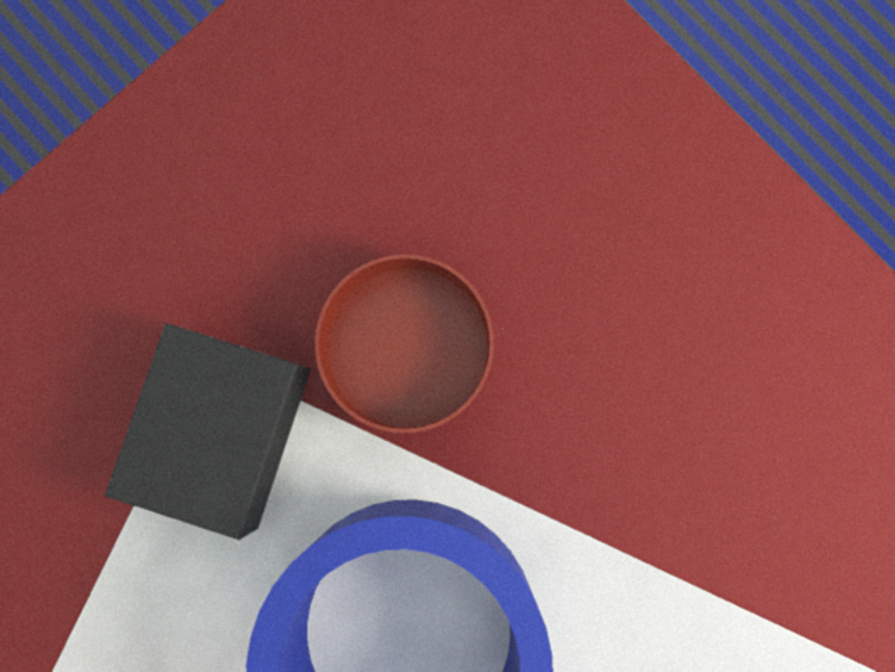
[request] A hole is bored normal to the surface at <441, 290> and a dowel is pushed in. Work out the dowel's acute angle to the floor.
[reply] 90°
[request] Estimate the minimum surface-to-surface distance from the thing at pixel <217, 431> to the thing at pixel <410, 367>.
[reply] 0.007 metres
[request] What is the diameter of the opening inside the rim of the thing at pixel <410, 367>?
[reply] 0.061 metres
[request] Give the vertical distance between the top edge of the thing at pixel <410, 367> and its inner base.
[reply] 0.020 metres
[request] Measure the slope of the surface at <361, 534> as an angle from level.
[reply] 0°
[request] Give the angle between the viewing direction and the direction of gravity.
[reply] 6°
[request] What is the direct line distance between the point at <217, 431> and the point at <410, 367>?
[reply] 0.074 metres
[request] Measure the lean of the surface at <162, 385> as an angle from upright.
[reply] 90°
